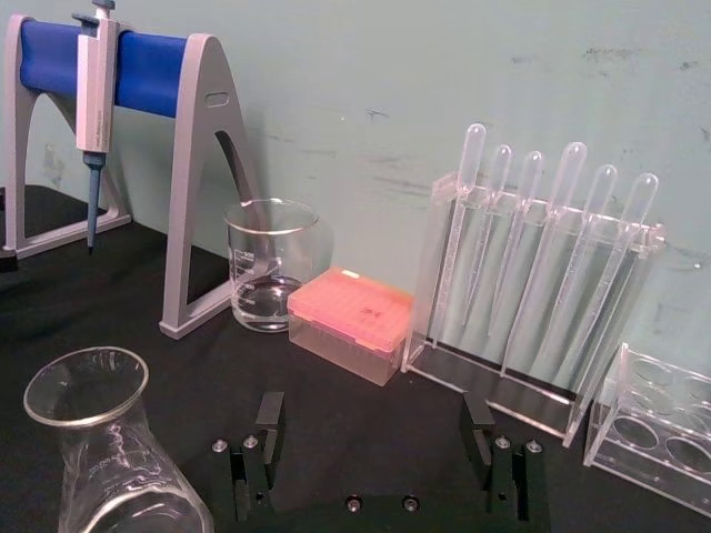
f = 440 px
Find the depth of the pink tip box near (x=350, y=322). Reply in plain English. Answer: It's roughly 39.5cm from the lens.
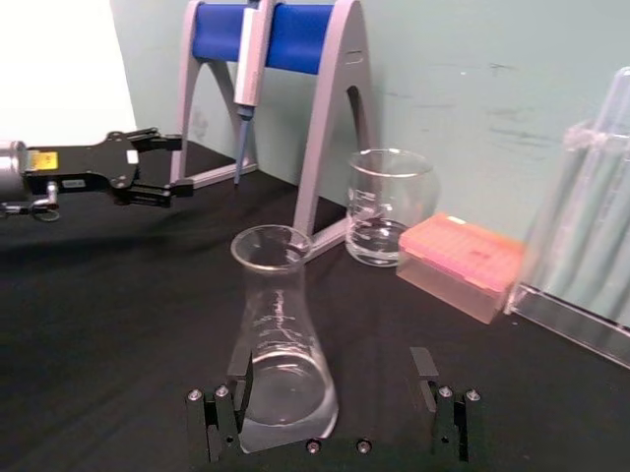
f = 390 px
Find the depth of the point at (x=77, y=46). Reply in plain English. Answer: It's roughly 91.5cm from the lens.
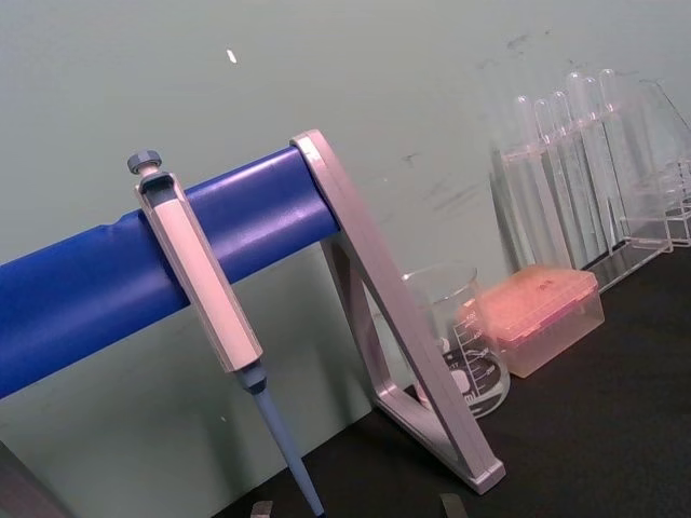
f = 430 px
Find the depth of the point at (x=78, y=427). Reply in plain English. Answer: It's roughly 39.3cm from the lens.
